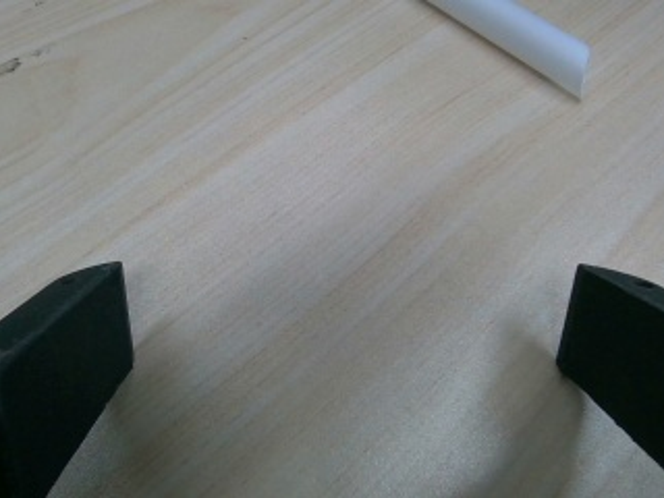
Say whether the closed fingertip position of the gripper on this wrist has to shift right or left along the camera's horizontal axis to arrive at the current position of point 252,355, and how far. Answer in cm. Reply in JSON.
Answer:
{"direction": "left", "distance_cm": 2.1}

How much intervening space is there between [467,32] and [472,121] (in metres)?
0.039

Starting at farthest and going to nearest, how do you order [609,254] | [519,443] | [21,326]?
[609,254]
[519,443]
[21,326]

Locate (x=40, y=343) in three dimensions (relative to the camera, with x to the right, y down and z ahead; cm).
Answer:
(-4.0, 1.3, 5.9)

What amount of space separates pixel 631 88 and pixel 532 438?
11.3 centimetres

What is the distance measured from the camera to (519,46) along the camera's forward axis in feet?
0.468

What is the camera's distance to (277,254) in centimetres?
11.2

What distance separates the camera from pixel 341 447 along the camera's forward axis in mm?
93

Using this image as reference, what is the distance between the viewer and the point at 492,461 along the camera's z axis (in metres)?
0.093

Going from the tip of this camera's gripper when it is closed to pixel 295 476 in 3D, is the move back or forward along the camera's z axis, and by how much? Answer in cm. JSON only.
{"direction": "back", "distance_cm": 2.4}

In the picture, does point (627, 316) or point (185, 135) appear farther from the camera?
point (185, 135)

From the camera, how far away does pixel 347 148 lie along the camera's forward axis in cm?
12.8

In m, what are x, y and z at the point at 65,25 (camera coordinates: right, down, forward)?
(-0.089, -0.074, 0.143)

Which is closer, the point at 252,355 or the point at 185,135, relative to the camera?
the point at 252,355

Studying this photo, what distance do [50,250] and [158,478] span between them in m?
0.062

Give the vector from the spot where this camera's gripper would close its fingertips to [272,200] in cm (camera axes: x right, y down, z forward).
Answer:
(-1.9, -2.0, 0.5)

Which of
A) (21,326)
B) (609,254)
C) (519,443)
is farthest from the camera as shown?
(609,254)

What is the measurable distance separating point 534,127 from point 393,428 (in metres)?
0.095

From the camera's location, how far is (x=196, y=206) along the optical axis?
0.117 m

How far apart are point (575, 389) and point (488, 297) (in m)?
0.026

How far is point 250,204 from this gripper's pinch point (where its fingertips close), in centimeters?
3.1

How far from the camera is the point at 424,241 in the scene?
0.378 ft

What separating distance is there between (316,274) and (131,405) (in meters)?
0.050

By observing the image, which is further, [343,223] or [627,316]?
[343,223]

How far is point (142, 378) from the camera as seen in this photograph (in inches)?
3.80

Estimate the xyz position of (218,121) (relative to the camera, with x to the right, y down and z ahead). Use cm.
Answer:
(-3.3, -3.7, 13.0)

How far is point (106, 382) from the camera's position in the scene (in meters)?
0.075
